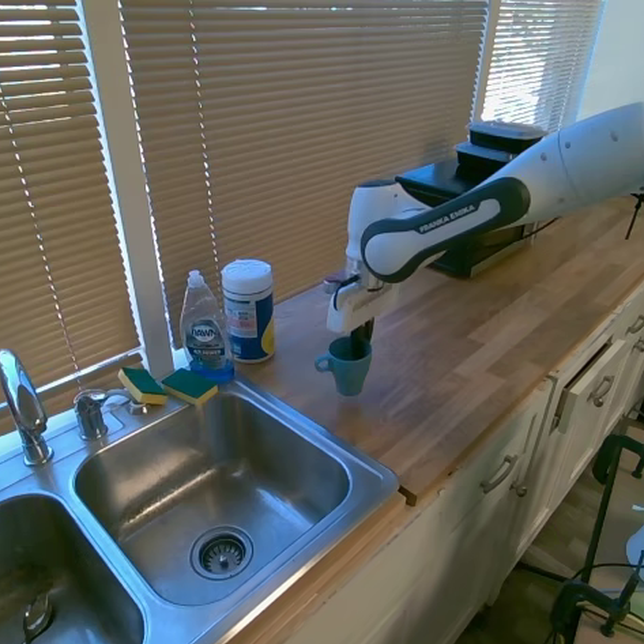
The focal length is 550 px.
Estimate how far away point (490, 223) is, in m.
0.73
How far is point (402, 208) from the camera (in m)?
0.89
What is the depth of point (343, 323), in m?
0.95
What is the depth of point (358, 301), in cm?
96.9
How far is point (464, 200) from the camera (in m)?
0.74
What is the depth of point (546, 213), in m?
0.73
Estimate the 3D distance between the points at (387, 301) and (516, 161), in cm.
38.4
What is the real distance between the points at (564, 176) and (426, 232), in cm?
18.3
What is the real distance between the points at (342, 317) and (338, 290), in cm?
4.8
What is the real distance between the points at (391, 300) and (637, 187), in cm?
46.5
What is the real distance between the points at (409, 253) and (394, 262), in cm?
2.5
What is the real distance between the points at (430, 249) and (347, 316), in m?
0.22
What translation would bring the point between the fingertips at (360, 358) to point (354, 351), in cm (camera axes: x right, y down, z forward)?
-1.2, -1.4, -1.2
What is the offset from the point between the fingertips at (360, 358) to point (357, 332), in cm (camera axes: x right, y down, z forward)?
-1.1, -5.1, -4.5
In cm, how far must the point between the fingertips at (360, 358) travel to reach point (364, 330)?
7.3
